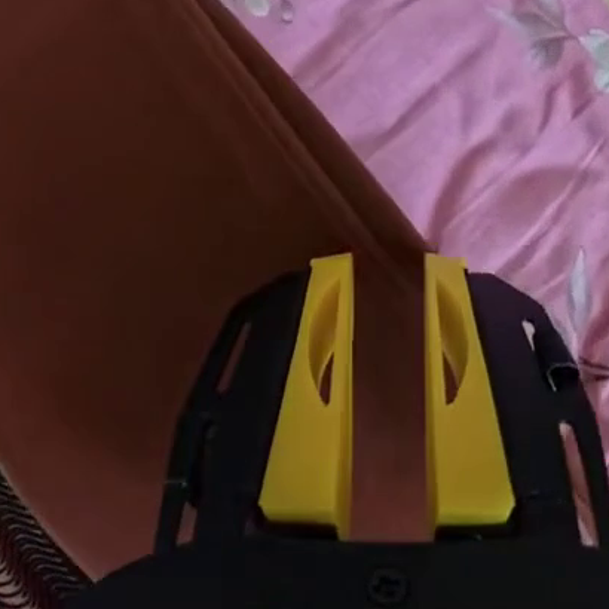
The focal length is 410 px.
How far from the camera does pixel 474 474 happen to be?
2.47 inches

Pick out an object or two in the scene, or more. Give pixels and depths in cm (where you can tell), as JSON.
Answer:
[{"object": "pants", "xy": [106, 186]}, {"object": "pink floral quilt", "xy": [566, 23], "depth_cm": 18.5}]

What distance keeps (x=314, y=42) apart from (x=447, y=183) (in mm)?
113

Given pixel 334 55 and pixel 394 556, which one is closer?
pixel 394 556

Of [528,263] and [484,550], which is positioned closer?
[484,550]

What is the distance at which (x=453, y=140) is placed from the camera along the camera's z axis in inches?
8.07

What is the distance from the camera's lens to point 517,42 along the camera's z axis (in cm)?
19.3

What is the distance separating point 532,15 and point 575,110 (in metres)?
0.07

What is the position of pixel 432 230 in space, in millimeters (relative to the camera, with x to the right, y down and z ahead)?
(67, -38, 207)

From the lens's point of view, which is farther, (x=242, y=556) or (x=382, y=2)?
(x=382, y=2)

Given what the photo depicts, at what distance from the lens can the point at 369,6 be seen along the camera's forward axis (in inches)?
7.96

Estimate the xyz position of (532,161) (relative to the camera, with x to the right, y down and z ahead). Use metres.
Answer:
(0.127, -0.080, 0.200)

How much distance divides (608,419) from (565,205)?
0.418 ft

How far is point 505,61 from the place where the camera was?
19.5 centimetres

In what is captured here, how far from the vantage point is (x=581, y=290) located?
19.4 centimetres

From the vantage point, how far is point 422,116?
0.20 m

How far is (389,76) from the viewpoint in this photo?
204mm

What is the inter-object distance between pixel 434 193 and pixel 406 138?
0.112 feet
